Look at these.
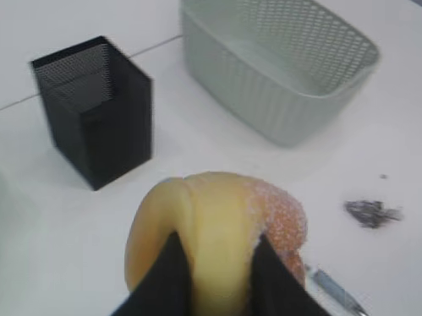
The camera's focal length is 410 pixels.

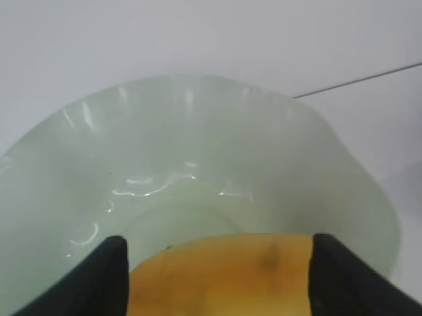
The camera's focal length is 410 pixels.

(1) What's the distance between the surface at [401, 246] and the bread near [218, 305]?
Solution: 0.124 m
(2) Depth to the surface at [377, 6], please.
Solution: 0.335 m
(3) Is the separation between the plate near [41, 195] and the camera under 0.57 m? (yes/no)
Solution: Yes
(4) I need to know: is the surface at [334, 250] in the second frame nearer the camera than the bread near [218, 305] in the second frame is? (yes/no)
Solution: Yes
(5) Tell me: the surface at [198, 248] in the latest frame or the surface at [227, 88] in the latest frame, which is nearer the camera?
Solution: The surface at [198, 248] in the latest frame
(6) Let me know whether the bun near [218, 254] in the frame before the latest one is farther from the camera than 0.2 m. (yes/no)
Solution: No
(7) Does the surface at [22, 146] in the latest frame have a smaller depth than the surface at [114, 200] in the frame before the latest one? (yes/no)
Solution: Yes
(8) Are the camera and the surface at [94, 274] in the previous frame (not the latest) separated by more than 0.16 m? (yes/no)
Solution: Yes
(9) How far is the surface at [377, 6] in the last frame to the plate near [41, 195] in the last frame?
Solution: 0.287 m
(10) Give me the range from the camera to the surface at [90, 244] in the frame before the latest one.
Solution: 0.362 m
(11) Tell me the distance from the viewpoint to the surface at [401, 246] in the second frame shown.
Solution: 0.236 m
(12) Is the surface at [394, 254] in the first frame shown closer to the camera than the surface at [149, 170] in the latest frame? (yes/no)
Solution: No
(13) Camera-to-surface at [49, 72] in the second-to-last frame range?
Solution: 0.349 m
